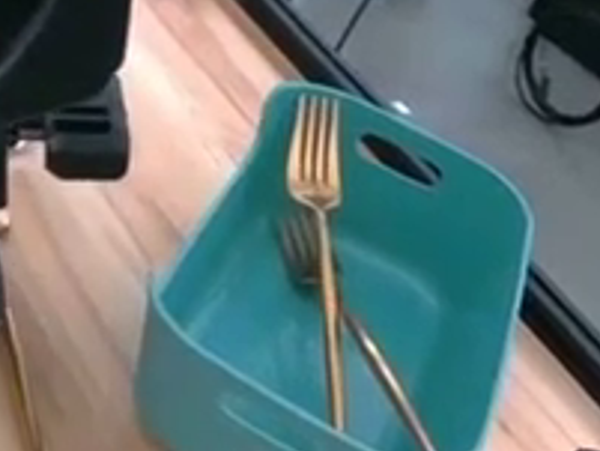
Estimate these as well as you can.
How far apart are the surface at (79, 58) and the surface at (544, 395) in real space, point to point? 32.2 cm
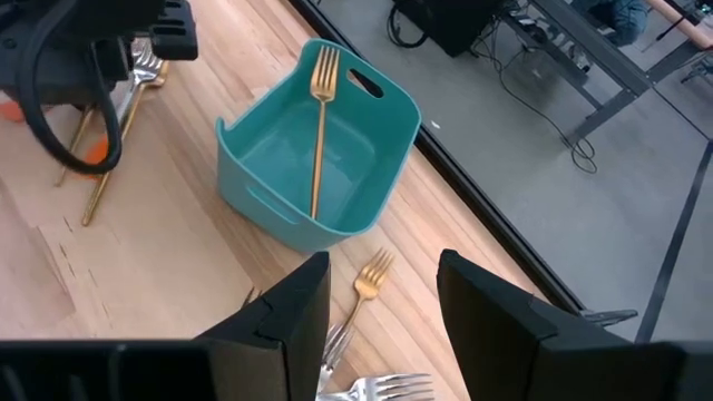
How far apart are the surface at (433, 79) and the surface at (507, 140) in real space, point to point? 59.1 cm
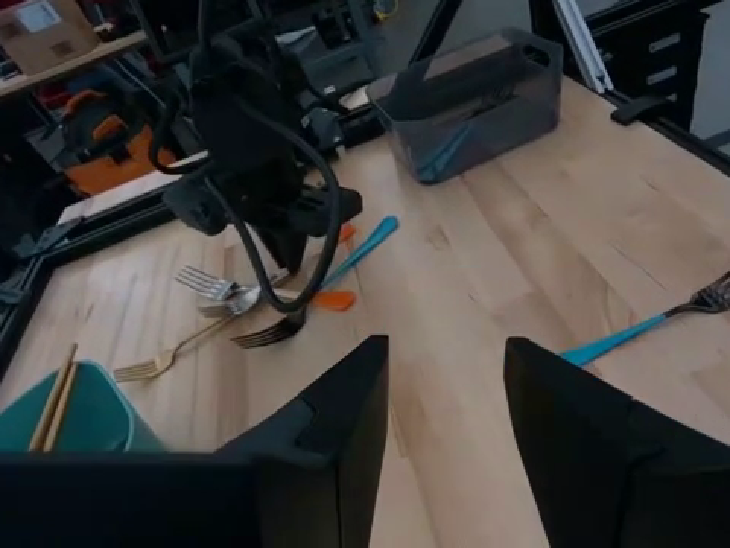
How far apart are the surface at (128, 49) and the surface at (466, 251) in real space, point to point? 252.7 cm
